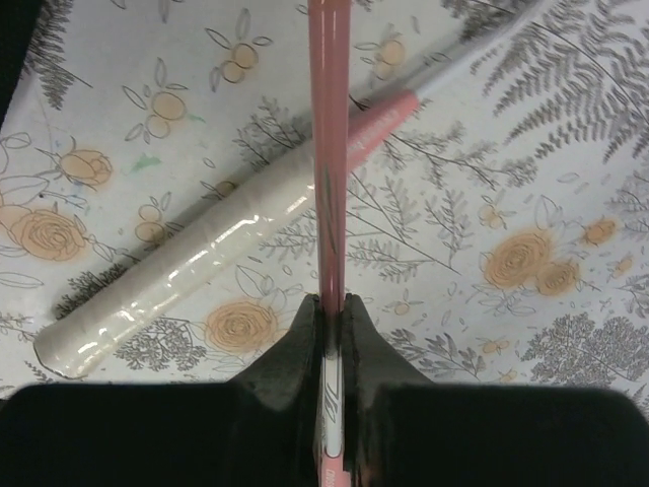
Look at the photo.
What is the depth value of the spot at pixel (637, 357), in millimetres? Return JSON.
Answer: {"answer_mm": 363}
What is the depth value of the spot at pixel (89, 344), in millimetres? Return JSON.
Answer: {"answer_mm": 210}
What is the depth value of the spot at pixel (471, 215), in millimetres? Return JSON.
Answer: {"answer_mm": 241}
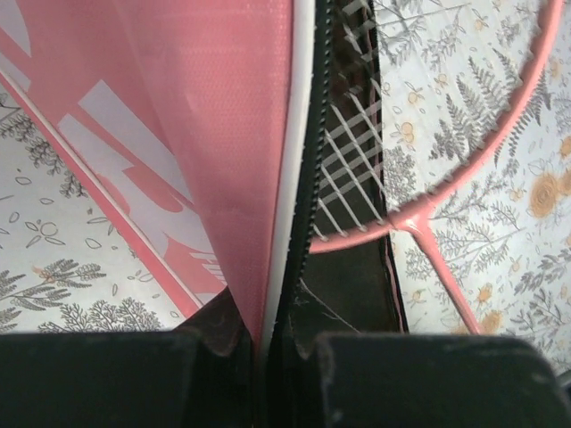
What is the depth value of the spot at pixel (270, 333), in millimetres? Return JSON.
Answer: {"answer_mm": 85}
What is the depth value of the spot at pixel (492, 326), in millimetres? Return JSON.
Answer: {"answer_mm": 397}
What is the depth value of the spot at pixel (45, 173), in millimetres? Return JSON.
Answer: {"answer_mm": 206}
